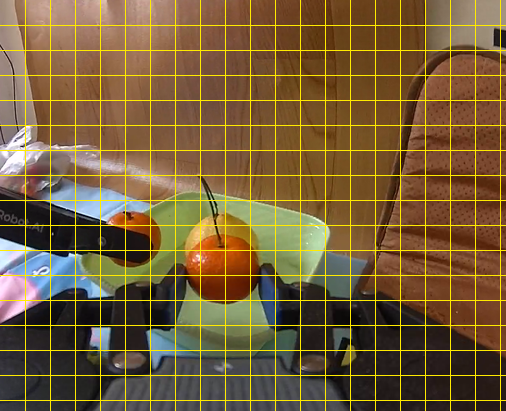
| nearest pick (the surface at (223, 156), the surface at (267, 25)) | The surface at (267, 25). |
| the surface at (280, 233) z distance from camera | 307 mm. |
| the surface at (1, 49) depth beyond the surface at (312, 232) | 237 mm. |
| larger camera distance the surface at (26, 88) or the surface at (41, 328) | The surface at (26, 88). |
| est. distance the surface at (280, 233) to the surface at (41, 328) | 256 mm. |
